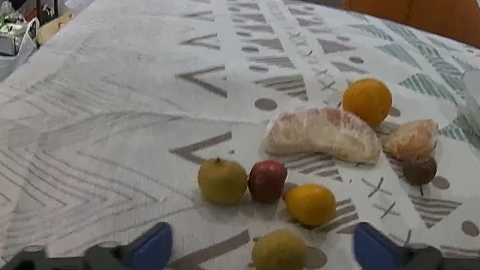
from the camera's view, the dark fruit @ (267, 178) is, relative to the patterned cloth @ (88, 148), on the right.
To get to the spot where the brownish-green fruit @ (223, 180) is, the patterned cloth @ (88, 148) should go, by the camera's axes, 9.3 cm right, 1.7 cm down and 1.8 cm back.
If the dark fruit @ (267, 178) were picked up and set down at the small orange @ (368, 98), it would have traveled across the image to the right.
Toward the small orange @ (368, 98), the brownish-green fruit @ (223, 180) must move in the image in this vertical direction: up.
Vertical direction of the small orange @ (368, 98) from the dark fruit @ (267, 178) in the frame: up
